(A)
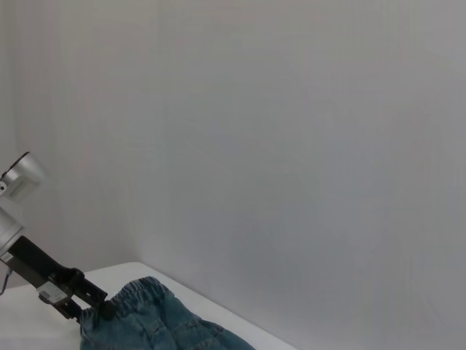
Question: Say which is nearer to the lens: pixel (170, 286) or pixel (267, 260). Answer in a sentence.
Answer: Out of pixel (170, 286) and pixel (267, 260), closest to the camera is pixel (267, 260).

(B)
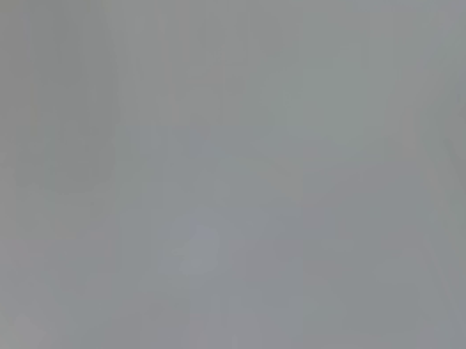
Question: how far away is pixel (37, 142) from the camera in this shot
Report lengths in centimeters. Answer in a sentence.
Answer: The estimated depth of pixel (37, 142) from the camera is 32.5 centimeters.

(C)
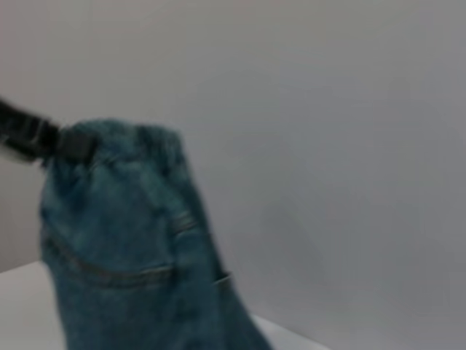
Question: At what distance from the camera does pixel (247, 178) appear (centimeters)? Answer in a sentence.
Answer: Pixel (247, 178) appears at a camera distance of 46.4 centimeters.

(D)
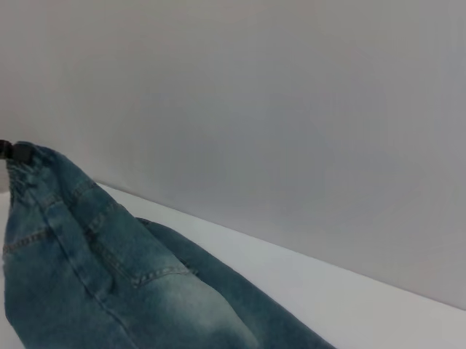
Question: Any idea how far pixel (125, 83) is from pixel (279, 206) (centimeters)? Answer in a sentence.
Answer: Taking depth into account, pixel (125, 83) and pixel (279, 206) are 28.3 centimeters apart.

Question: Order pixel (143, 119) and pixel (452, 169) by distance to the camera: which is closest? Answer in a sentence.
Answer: Between pixel (143, 119) and pixel (452, 169), the one that comes first in depth is pixel (452, 169).

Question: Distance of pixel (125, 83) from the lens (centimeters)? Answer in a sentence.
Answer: Measured from the camera, pixel (125, 83) is 62.6 centimeters away.

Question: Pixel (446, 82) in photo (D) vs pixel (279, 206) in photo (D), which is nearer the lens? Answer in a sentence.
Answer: Measured from the camera, the closer of pixel (446, 82) in photo (D) and pixel (279, 206) in photo (D) is pixel (446, 82) in photo (D).

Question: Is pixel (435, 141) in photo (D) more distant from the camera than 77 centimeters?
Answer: no

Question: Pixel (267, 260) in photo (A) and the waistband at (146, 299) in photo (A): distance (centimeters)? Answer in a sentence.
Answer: The actual distance between pixel (267, 260) in photo (A) and the waistband at (146, 299) in photo (A) is close to 17.8 centimeters.

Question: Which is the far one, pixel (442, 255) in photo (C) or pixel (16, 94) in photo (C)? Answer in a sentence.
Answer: As for pixel (442, 255) in photo (C) and pixel (16, 94) in photo (C), the farther away is pixel (16, 94) in photo (C).

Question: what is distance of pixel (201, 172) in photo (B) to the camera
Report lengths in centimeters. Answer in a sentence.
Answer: Looking through the camera, pixel (201, 172) in photo (B) is about 29.9 centimeters away.

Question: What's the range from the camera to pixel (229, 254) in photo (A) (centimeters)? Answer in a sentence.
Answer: Measured from the camera, pixel (229, 254) in photo (A) is 66.0 centimeters away.

